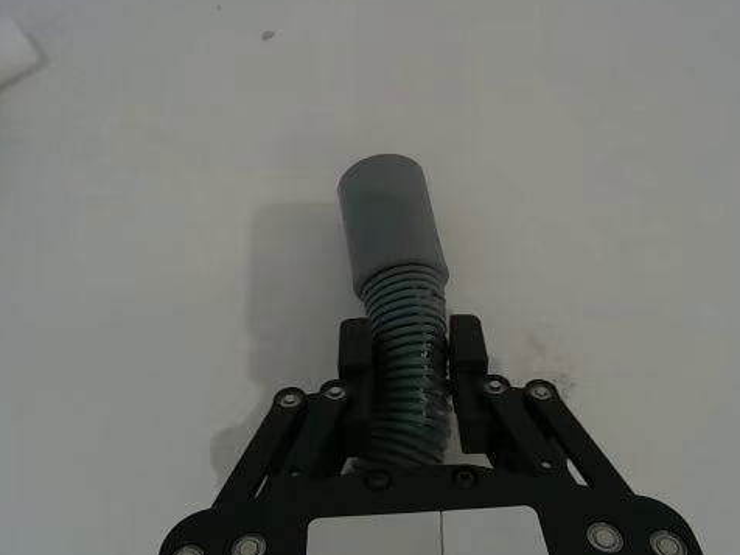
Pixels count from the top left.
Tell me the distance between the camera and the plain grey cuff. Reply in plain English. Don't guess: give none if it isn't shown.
It's roughly 17.7 cm from the lens.
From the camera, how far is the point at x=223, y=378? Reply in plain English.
Approximately 17.7 cm.
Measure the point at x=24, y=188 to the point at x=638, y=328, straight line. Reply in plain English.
Straight line: 20.3 cm.
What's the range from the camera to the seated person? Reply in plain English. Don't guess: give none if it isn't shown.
none
